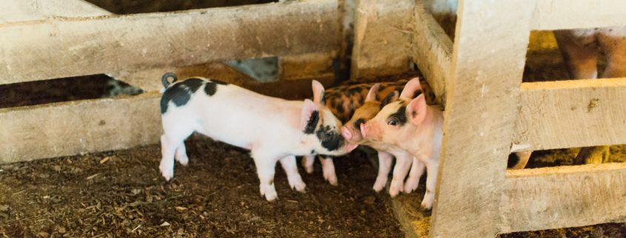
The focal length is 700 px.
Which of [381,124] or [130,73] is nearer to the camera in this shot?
[381,124]

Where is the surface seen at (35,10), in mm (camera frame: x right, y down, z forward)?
(-1588, -624, 4027)

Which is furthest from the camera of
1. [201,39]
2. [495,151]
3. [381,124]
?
[201,39]

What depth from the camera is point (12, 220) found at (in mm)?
3994

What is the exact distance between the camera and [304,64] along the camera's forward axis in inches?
188

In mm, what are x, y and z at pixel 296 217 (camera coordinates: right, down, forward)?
(-95, 572, 4078)

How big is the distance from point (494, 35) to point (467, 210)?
0.97 m

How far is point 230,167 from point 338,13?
1.24m

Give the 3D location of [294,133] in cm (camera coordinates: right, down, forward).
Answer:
(-10, 8, 397)

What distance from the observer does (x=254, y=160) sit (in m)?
4.41

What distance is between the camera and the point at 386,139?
3750mm

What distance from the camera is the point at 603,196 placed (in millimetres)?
3439

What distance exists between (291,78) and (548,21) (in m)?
2.26

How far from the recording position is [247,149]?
15.7ft

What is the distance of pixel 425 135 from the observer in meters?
3.77

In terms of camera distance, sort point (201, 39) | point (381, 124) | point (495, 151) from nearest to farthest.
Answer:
point (495, 151) → point (381, 124) → point (201, 39)

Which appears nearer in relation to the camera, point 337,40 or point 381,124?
point 381,124

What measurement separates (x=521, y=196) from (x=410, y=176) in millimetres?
853

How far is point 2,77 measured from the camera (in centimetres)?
414

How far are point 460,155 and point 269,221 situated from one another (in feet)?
4.46

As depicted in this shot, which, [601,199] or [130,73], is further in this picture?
[130,73]

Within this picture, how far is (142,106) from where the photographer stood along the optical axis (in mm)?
4586

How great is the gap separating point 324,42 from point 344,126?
981 millimetres
